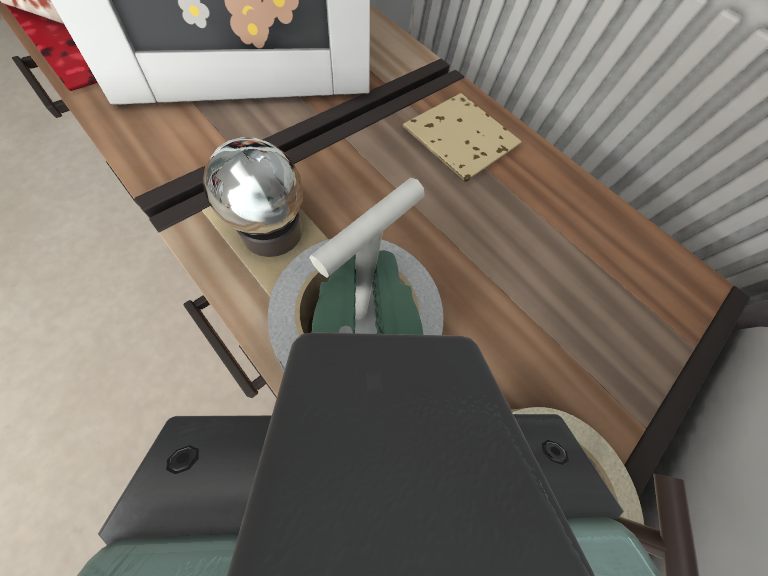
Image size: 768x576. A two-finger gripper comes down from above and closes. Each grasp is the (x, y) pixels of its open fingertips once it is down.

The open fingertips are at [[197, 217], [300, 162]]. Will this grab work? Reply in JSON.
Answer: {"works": true}

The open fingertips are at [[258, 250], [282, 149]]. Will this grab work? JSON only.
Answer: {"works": true}

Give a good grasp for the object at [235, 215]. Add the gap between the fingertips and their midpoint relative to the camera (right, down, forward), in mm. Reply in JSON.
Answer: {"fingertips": [[193, 210], [315, 179]], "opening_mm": 85, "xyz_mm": [-88, -66, 215]}

